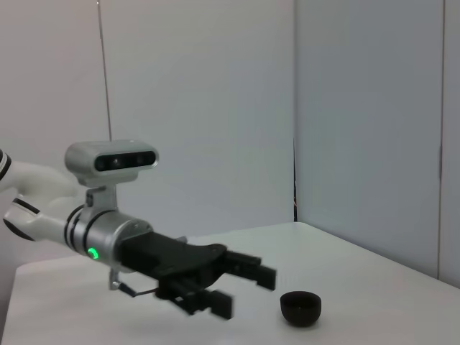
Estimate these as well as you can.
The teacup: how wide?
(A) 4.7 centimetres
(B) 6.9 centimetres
(A) 4.7 centimetres
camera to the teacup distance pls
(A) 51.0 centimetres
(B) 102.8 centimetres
(A) 51.0 centimetres
